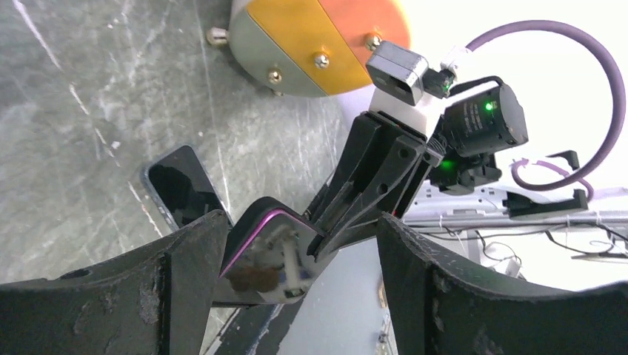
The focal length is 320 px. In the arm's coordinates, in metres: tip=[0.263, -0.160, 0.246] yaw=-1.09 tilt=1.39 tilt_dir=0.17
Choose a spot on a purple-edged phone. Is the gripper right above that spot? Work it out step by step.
Purple-edged phone: at (269, 271)
Where the gripper would land: (61, 243)
Error right in the picture ≈ 0.056 m
Error up in the picture ≈ -0.022 m
Picture right, in the arm's axes = (cos(yaw), sin(yaw)) = (cos(-1.09), sin(-1.09)) = (0.462, -0.887)
Picture up, in the arm's axes = (-sin(yaw), cos(yaw)) = (0.887, 0.462)
Move = error right * picture right + error up * picture up = 0.056 * (0.462, -0.887) + (-0.022) * (0.887, 0.462) = (0.006, -0.060) m
Goal = tip + move = (0.263, -0.160) + (0.006, -0.060) = (0.269, -0.220) m
Length of the move = sqrt(0.006^2 + (-0.060)^2) = 0.060 m
Lined up (within 0.02 m)? 0.060 >= 0.02, so no
